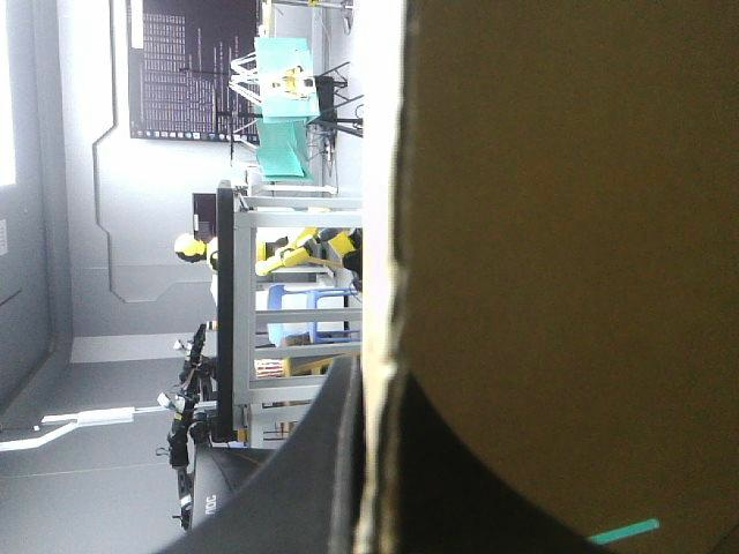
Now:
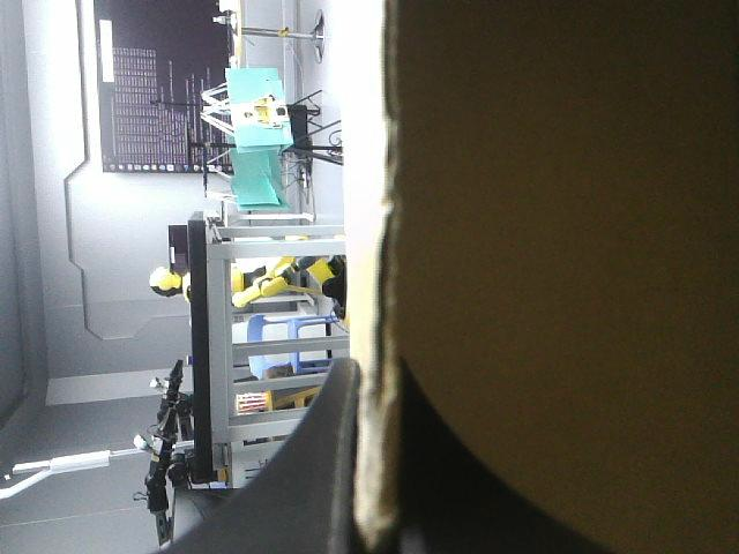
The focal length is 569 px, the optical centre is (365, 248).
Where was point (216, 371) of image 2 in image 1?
[239, 336]
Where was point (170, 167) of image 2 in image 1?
[196, 135]
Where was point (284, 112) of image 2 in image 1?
[312, 83]
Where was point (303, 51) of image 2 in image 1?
[331, 21]
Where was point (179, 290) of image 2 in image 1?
[203, 256]
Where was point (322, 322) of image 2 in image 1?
[340, 294]
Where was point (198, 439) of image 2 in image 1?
[219, 400]
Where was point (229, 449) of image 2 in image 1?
[248, 411]
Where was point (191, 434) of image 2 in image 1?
[212, 395]
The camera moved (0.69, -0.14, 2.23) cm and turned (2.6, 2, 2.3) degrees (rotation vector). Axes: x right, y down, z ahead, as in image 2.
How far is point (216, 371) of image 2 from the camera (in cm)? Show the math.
Match in image 1: (239, 336)
Lens distortion: small
With the camera's turn undone = (239, 336) rotated by (-2.6, -2, -2.3) degrees = (221, 369)
Shift in x = 221 - 216 = 5 px, too small to triangulate
Estimated depth ~ 153.4 cm
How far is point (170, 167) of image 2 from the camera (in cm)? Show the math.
Match in image 1: (196, 135)
Lens distortion: small
With the camera's turn undone = (196, 135) rotated by (-2.6, -2, -2.3) degrees = (172, 168)
Shift in x = 172 - 170 = 2 px, too small to triangulate
Estimated depth ~ 415.8 cm
